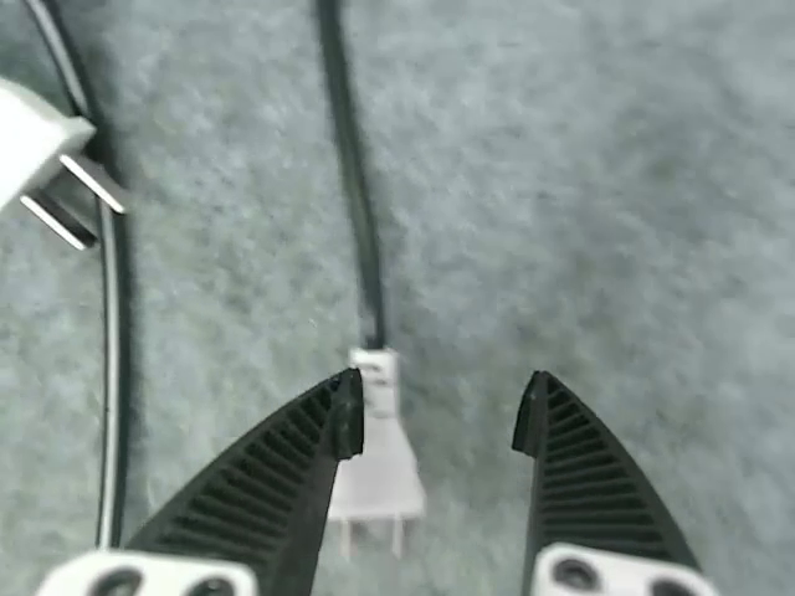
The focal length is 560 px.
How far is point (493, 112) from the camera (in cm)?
14.3
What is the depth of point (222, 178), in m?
0.133
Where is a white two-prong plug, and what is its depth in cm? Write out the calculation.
Location: (377, 484)
Edges: (376, 350), (376, 520)
Apparent span = 520 - 350 = 170 px
Physical span ≈ 4.5 cm
Distance = focal length * physical span / apparent span = 560 * 4.5 / 170 = 14.8 cm
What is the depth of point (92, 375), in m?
0.132
